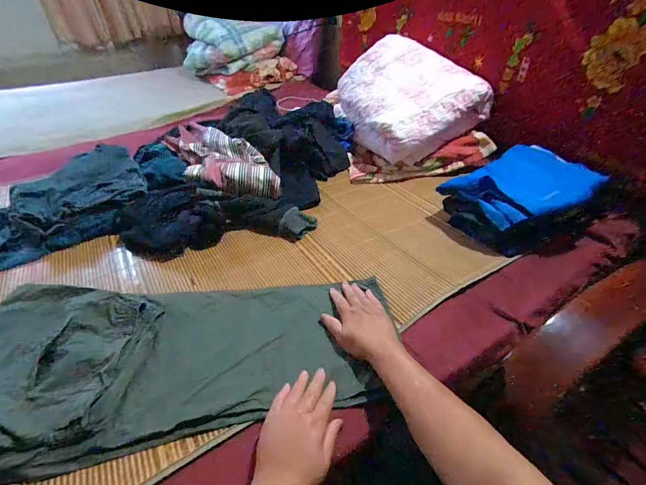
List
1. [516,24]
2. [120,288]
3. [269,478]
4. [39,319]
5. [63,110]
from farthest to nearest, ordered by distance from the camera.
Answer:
[63,110] → [516,24] → [120,288] → [39,319] → [269,478]

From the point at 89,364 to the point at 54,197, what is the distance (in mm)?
468

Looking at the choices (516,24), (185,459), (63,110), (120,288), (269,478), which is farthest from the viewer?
(63,110)

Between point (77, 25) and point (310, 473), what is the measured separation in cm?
285.8

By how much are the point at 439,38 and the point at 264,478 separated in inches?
48.36

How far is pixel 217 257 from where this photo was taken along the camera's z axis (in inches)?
28.53

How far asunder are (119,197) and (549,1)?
3.766 ft

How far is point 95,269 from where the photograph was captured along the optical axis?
689mm

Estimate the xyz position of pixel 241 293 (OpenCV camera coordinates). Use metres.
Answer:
(-0.151, 0.093, 0.608)

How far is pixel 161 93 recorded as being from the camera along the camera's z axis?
1.745m

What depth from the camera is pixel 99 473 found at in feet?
1.272

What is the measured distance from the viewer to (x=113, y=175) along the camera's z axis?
0.842 metres

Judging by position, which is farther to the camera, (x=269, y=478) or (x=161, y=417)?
(x=161, y=417)

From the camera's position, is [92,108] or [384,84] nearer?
[384,84]

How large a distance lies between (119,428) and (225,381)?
13.7cm

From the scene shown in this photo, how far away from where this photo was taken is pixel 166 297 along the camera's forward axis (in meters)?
0.587

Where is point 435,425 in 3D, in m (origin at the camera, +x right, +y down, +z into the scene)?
(0.129, 0.209, 0.378)

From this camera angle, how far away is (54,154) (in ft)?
3.751

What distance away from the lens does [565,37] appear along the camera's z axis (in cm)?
81.9

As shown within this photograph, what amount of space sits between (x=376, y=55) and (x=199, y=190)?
29.41 inches

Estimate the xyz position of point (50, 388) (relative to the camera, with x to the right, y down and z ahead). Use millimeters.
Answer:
(-380, 203, 460)

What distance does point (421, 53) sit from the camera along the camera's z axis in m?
1.039

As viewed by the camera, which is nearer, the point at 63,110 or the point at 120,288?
the point at 120,288
